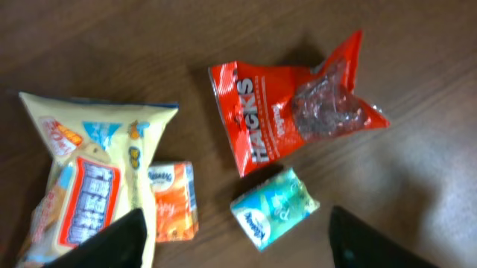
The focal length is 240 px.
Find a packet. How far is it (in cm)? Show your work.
Pixel: (291, 106)
Endpoints: (223, 122), (354, 83)
Span in pixels = √((354 - 223)² + (122 - 83)²) = 137 px
Physical span ≈ 13.6 cm
Distance = focal length × physical span / span in pixels = 240 × 13.6 / 137 = 23.8 cm
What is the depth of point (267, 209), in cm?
23.7
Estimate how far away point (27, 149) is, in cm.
25.2
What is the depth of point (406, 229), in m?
0.275
